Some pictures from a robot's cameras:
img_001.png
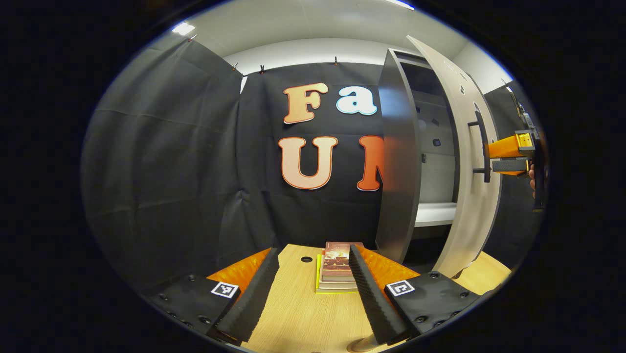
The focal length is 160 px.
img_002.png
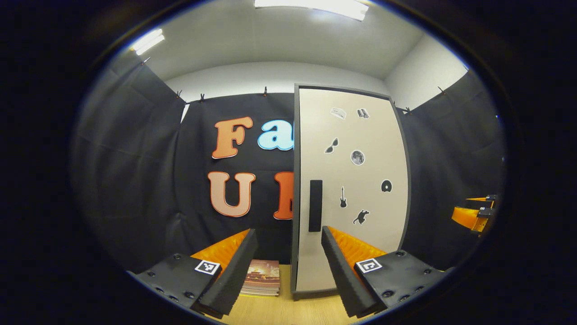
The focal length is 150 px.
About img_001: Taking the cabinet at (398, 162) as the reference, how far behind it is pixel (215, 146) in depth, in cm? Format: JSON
{"answer_cm": 25.5}

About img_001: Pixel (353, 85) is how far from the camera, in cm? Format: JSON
{"answer_cm": 75.1}

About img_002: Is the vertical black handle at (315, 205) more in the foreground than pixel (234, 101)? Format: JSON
{"answer": true}

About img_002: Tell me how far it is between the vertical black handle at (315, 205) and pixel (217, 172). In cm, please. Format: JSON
{"answer_cm": 67.5}

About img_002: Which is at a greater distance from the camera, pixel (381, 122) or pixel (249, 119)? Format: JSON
{"answer": "pixel (249, 119)"}

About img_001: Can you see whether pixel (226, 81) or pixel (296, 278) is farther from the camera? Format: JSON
{"answer": "pixel (226, 81)"}

